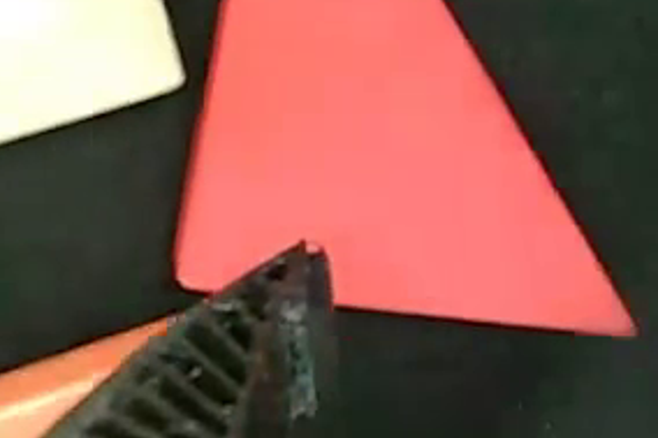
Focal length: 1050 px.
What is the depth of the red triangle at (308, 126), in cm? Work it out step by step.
Actual span: about 4.4 cm
Edge pixels: (184, 201), (462, 34)
Span in pixels = sqrt((462 - 184)^2 + (201 - 34)^2) = 324 px
Distance from the camera = focal length * actual span / span in pixels = 1050 * 4.4 / 324 = 14.3 cm
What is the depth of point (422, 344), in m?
0.163
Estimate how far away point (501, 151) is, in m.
0.154
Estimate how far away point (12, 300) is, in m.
0.141
